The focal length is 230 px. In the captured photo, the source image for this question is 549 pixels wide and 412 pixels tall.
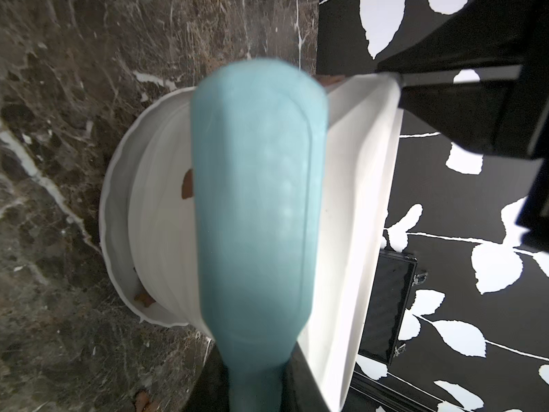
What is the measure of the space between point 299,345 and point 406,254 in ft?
1.821

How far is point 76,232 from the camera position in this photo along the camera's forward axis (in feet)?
0.477

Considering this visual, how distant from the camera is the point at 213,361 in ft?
0.243

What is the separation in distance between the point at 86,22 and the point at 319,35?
48.1 cm

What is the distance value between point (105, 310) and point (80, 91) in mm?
151

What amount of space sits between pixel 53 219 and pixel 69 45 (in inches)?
3.95

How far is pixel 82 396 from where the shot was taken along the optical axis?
162 mm

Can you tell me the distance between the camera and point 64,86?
13.1cm

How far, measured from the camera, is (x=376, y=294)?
59.4 cm

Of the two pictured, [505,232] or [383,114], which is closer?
[383,114]

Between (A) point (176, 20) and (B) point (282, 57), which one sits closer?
(A) point (176, 20)

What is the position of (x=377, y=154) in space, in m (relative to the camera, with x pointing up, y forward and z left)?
(0.019, 0.095, -0.040)

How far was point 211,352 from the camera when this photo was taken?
8.1 centimetres

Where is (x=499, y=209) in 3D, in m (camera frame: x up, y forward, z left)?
(-0.007, 0.463, -0.407)

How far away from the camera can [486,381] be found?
1.856 ft

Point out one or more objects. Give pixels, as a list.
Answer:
- teal brush (258, 199)
- white saucer (112, 229)

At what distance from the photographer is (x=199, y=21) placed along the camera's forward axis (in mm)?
212

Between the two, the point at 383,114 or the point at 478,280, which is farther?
the point at 478,280
